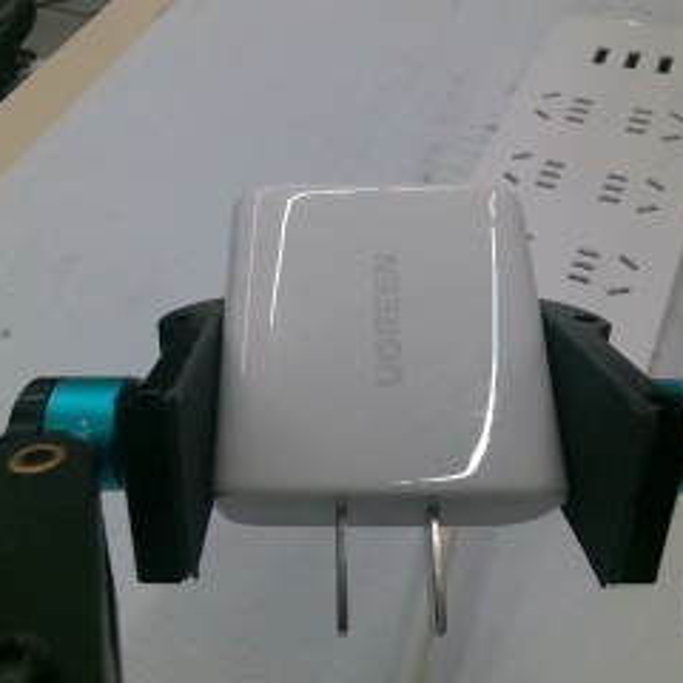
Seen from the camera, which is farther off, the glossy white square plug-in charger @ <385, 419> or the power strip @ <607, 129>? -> The power strip.
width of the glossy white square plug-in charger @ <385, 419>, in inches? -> 1.9 inches.
